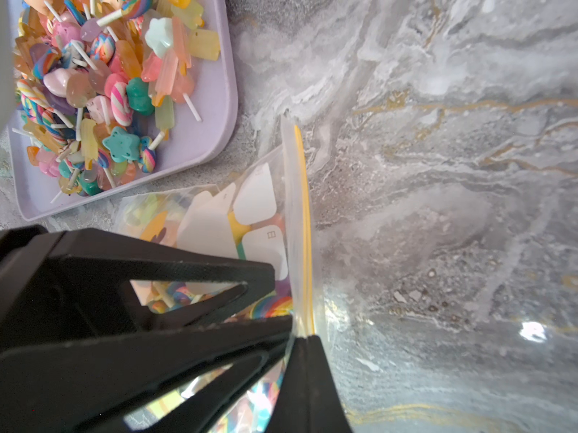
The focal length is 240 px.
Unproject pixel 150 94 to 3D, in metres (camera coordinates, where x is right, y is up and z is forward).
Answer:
(-0.098, 0.081, 0.178)

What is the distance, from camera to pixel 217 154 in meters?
0.156

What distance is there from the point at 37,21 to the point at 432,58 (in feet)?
1.183

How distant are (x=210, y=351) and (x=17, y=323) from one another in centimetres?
5.1

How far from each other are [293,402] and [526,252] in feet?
0.325

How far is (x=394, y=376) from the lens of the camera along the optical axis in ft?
0.389

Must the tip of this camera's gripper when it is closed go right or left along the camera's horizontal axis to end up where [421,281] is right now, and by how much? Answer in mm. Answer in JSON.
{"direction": "right", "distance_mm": 55}

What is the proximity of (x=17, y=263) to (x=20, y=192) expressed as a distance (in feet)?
1.195

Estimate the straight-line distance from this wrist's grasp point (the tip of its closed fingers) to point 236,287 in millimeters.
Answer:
44

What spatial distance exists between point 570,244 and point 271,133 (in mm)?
140

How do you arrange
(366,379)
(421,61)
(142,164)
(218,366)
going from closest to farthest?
(218,366), (421,61), (366,379), (142,164)

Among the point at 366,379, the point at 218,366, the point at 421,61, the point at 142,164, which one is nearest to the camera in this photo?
the point at 218,366

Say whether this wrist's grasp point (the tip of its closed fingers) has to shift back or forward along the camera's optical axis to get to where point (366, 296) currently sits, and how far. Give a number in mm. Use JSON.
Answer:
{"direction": "forward", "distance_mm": 27}

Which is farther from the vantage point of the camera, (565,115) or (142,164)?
(142,164)

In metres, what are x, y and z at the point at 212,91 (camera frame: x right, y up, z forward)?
(-0.050, 0.077, 0.163)

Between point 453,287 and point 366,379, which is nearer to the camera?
point 453,287

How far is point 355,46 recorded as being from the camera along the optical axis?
11.6 centimetres

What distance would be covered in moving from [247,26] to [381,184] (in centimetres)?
12.1

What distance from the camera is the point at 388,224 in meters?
0.114

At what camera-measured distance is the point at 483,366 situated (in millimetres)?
99

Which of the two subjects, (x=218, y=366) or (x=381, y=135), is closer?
(x=218, y=366)

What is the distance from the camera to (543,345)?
88mm

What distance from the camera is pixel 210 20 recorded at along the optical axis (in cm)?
15.7

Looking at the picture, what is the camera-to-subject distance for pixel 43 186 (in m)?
0.322

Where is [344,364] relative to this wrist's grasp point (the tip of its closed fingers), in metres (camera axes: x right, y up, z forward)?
(0.024, -0.026, 0.036)

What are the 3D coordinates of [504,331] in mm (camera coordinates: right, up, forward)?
(88, -44, 94)

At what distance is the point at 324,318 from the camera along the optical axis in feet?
0.443
